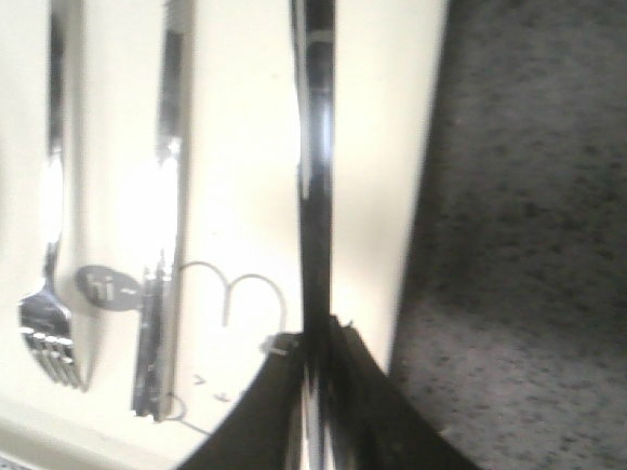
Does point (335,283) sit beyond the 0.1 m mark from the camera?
Yes

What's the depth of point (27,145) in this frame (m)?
About 0.212 m

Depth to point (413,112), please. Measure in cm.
About 16.8 cm

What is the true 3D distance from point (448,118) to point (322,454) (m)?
About 0.105 m

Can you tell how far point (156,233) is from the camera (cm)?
About 20.4 cm

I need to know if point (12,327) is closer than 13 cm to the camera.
No

